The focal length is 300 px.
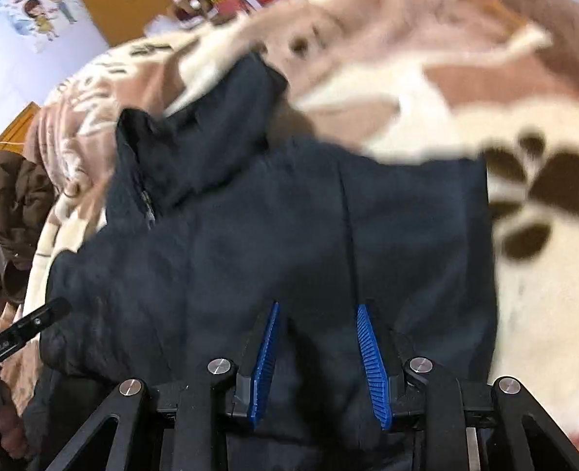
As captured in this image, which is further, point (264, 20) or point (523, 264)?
point (264, 20)

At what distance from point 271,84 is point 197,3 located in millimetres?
1910

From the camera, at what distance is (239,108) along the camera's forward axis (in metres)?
0.257

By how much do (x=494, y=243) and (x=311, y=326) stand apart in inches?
5.37

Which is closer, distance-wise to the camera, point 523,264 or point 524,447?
point 524,447

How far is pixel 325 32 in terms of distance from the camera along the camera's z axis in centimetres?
39.2

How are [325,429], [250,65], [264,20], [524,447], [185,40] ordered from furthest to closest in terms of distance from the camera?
[185,40] → [264,20] → [250,65] → [325,429] → [524,447]

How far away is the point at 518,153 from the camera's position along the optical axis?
18.0 cm

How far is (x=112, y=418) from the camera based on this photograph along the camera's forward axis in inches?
2.13

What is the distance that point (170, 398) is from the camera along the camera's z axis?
66 mm

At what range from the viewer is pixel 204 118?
28.3cm

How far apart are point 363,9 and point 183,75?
1.144 ft

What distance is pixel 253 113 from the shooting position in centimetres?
25.0

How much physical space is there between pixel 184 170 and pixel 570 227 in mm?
328

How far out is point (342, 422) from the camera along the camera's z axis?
11.8 centimetres

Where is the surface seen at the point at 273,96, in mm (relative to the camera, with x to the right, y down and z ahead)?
(-16, -128, 256)

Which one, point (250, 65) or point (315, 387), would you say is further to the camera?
point (250, 65)

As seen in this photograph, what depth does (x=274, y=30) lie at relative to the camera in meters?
0.420

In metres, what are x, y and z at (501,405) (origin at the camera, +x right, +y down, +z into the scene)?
(0.045, 0.038, 0.045)

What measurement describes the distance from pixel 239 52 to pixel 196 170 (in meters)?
0.305

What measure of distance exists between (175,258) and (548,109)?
330 mm

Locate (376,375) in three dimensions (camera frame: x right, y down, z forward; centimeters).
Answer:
(2.2, 3.7, 7.0)

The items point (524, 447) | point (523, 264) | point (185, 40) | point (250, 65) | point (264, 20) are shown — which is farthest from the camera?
point (185, 40)
